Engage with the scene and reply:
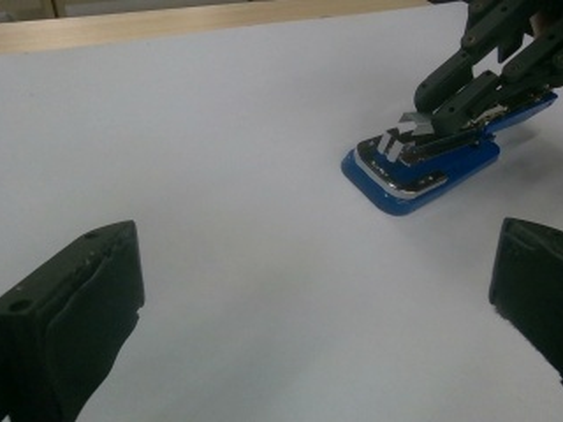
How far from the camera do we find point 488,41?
223 mm

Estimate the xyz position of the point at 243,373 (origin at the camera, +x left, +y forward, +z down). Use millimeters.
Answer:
(16, 159, 68)

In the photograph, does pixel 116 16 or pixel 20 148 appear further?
pixel 116 16

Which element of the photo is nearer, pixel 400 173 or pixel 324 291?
pixel 324 291

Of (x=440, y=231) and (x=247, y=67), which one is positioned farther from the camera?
(x=247, y=67)

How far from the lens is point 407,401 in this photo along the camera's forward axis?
0.16 m

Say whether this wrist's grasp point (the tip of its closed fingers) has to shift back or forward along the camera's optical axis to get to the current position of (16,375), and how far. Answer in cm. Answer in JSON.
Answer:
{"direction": "back", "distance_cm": 5.6}

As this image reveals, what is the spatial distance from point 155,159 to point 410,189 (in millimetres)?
159

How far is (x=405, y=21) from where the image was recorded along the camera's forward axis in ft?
1.59

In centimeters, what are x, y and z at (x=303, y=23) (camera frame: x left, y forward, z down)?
(-2.4, 41.7, -20.5)

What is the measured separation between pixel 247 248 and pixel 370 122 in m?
0.17

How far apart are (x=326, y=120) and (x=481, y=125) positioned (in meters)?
0.11

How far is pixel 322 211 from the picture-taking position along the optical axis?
9.11 inches

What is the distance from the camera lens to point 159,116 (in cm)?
26.3

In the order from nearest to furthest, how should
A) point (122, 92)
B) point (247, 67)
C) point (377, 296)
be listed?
point (377, 296), point (122, 92), point (247, 67)

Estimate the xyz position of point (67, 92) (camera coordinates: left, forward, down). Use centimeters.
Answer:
(14.9, 26.3, -8.3)

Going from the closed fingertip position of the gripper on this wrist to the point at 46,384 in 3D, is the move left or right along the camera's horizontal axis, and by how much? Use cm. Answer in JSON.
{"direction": "left", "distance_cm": 4.5}

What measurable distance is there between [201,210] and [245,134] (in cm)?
7.8

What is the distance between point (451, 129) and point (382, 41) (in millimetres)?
250

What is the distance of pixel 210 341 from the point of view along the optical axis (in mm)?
166

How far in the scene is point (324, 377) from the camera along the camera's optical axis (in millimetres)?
165

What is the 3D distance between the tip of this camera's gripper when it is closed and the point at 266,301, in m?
0.08

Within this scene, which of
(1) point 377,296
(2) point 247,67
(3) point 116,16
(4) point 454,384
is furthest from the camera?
(3) point 116,16

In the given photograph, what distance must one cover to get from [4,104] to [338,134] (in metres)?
0.23

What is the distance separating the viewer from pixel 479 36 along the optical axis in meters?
0.22

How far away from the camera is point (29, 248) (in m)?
0.18

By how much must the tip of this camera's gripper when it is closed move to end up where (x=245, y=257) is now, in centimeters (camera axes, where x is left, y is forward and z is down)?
(2.7, 8.5, 1.7)
